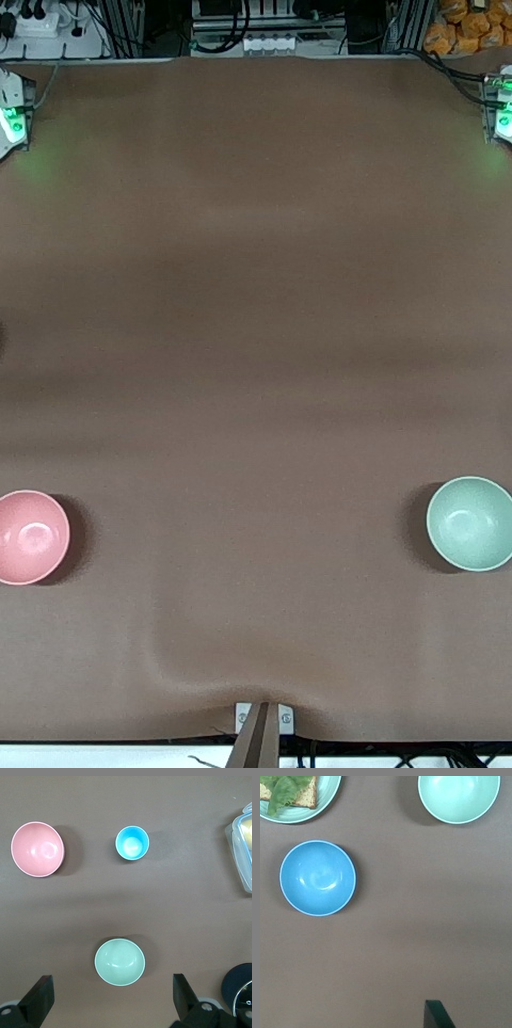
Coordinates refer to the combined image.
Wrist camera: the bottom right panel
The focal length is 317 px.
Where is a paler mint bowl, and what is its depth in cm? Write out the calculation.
Position in the image: (460, 781)
Opposite edges: (417, 781), (500, 781)
Size in the image = 500 - 417 = 83 px
Real size ≈ 13.5 cm
Depth = focal length * real size / size in the image = 317 * 13.5 / 83 = 51.6 cm
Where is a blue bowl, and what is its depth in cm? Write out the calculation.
Position in the image: (318, 877)
Opposite edges: (279, 878), (355, 878)
Size in the image = 355 - 279 = 76 px
Real size ≈ 13.7 cm
Depth = focal length * real size / size in the image = 317 * 13.7 / 76 = 57.1 cm
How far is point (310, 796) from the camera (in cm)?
56.0
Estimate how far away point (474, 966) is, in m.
0.637
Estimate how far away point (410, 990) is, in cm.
65.1
